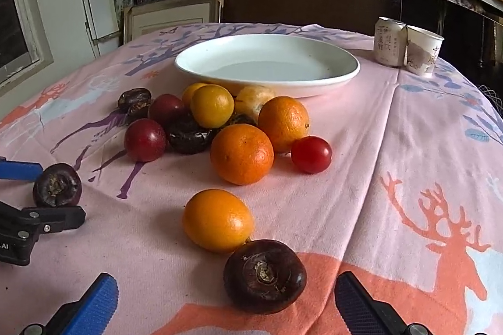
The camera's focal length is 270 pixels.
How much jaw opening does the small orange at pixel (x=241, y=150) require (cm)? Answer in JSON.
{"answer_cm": 4.4}

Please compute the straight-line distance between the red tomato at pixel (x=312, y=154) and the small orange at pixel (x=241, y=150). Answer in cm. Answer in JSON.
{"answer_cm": 5.4}

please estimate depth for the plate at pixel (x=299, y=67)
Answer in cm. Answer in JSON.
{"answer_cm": 35.9}

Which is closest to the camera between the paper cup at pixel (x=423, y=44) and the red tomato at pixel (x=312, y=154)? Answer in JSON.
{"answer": "red tomato"}

